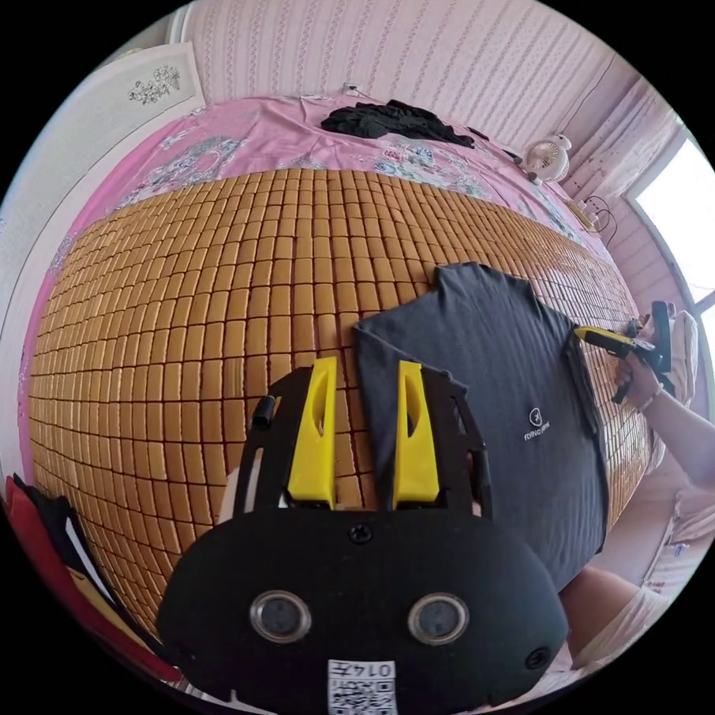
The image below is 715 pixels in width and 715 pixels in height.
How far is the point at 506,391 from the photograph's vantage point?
28.1 cm

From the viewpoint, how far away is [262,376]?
0.778ft

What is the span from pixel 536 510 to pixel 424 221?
21.68 inches

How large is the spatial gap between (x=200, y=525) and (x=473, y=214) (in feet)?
2.50

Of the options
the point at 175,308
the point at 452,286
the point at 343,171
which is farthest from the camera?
the point at 343,171

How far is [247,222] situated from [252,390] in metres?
0.29

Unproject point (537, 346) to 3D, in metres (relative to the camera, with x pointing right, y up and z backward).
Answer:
(0.328, 0.022, -0.326)

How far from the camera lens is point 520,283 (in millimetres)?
358

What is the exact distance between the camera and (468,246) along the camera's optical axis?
37.9 centimetres

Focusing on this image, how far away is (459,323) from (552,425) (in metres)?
0.25

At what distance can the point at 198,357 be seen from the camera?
9.12 inches

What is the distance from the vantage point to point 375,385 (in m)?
0.25

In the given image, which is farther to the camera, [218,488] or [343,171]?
[343,171]

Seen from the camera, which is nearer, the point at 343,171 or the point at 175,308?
the point at 175,308

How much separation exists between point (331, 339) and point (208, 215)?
0.35 m

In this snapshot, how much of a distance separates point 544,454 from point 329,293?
0.41 meters

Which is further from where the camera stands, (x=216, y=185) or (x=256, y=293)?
(x=216, y=185)

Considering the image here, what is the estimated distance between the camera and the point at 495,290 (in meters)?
0.34

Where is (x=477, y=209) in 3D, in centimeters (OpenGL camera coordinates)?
(30.8, 38.6, -45.0)

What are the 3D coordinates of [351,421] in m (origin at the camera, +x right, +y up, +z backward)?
(-0.007, -0.069, -0.238)

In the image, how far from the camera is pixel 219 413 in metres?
0.22

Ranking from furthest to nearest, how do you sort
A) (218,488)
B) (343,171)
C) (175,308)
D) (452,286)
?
(343,171) > (452,286) > (175,308) > (218,488)

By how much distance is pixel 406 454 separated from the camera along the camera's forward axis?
0.07 m
